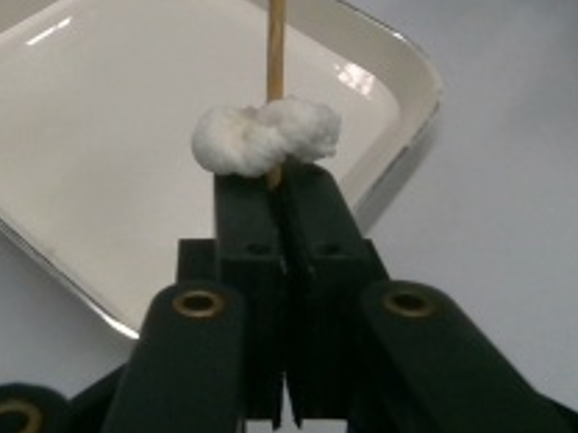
Q1. Distance of the spot at pixel (493,187) from the lens? Answer in cm. Leave out the unit.
A1. 21.9

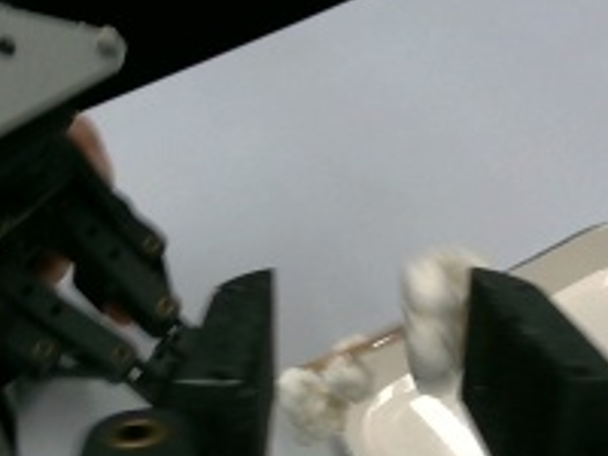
Q2. Distance of the spot at pixel (390,89) from the lens? Answer in cm. Leave out the unit.
A2. 41.2

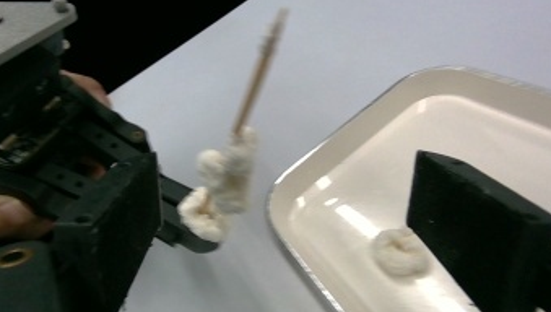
Q3. Distance of the spot at pixel (494,238) from the lens? Answer in cm. Leave out the unit.
A3. 7.0

